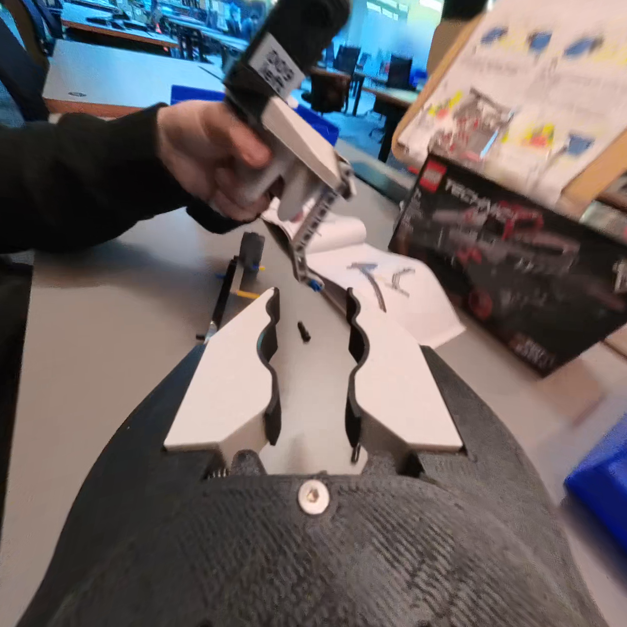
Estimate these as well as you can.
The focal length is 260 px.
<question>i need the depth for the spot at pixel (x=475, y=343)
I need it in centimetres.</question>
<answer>That's 30.7 centimetres.</answer>
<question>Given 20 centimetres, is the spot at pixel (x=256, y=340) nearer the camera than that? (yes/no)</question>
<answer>Yes.</answer>
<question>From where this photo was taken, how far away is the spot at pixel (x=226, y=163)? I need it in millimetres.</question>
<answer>Somewhere near 206 millimetres.</answer>
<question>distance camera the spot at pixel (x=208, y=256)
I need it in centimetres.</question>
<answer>Somewhere near 32.8 centimetres.</answer>
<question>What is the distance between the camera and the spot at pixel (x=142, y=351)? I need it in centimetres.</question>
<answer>The depth is 22.3 centimetres.</answer>
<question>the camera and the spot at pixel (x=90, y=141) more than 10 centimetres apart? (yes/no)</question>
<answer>Yes.</answer>
